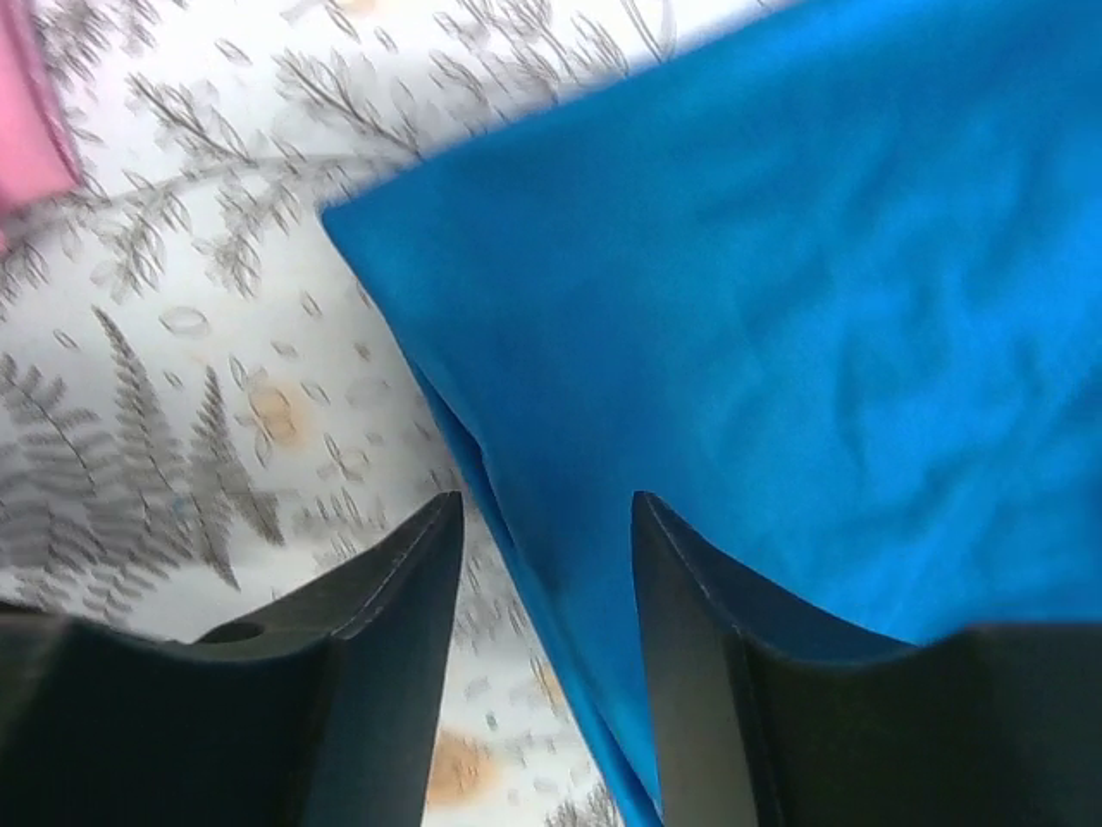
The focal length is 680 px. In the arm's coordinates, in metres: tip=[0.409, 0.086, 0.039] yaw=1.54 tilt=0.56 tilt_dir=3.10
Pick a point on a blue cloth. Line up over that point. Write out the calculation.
Blue cloth: pixel (775, 285)
Spot straight below the gripper: (545, 477)
Gap right in the image: about 0.053 m
Gap up in the image: about 0.046 m
Image right, in the arm's axes = (cos(yaw), sin(yaw)) = (cos(1.54), sin(1.54)) = (0.031, 1.000)
Image up, in the arm's axes = (-sin(yaw), cos(yaw)) = (-1.000, 0.031)
Move = gap right * image right + gap up * image up = 0.053 * (0.031, 1.000) + 0.046 * (-1.000, 0.031) = (-0.044, 0.054) m
Target = tip + move = (0.409, 0.086) + (-0.044, 0.054) = (0.365, 0.140) m
Length of the move = sqrt((-0.044)^2 + 0.054^2) = 0.070 m
Already lined up (within 0.02 m)? 0.070 >= 0.02, so no
